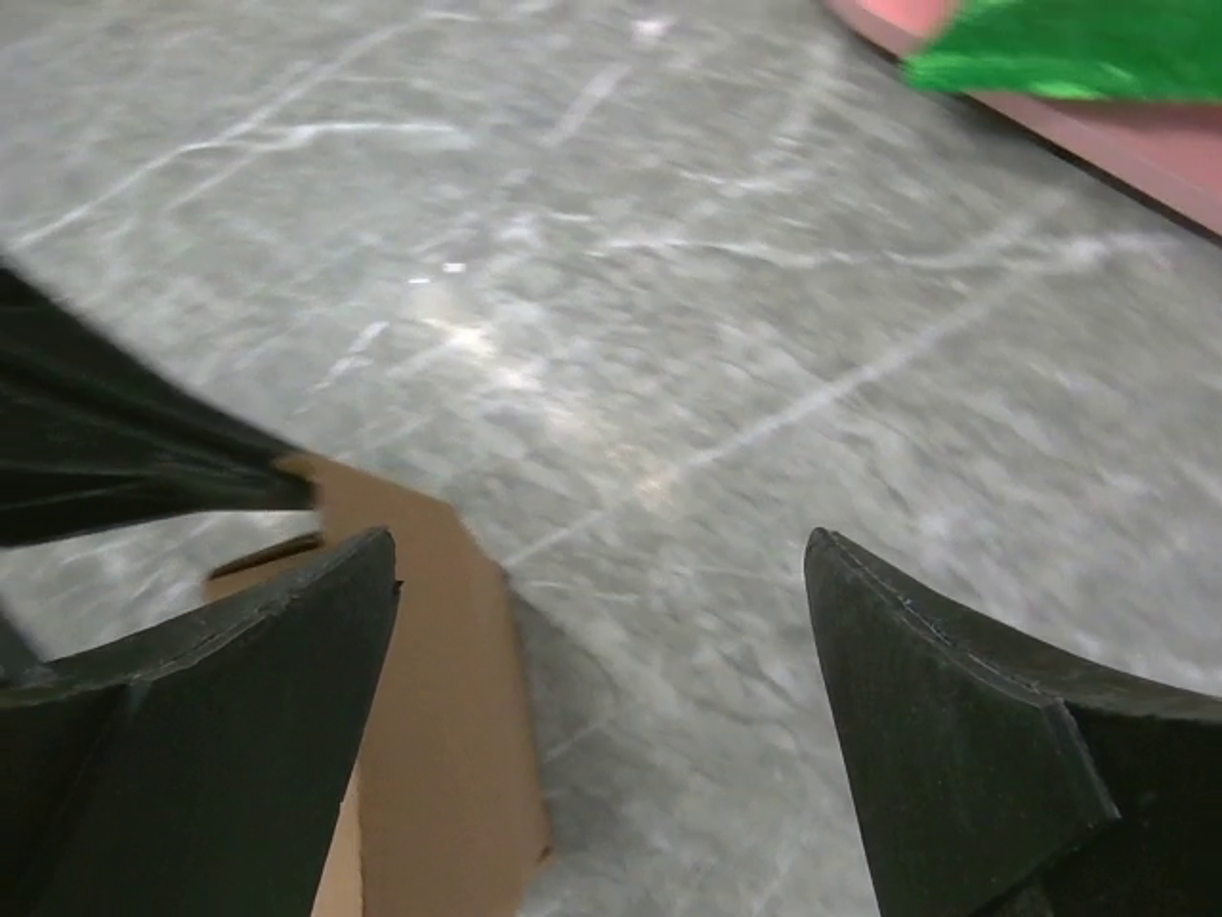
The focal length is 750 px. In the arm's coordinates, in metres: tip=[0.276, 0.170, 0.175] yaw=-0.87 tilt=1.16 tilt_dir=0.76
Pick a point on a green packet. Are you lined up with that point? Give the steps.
Green packet: pixel (1054, 48)
Spot straight below the gripper: (668, 613)
Gap right in the picture ≈ 0.158 m
Gap up in the picture ≈ 0.207 m
Picture right, in the arm's axes = (cos(yaw), sin(yaw)) = (cos(-0.87), sin(-0.87)) = (0.645, -0.764)
Picture up, in the arm's axes = (-sin(yaw), cos(yaw)) = (0.764, 0.645)
Move = gap right × picture right + gap up × picture up = 0.158 × (0.645, -0.764) + 0.207 × (0.764, 0.645) = (0.260, 0.013) m
New position = tip + move = (0.276, 0.170) + (0.260, 0.013) = (0.536, 0.183) m
Distance to move = √(0.260² + 0.013²) = 0.260 m
Lined up (within 0.02 m)? 0.260 ≥ 0.02, so no
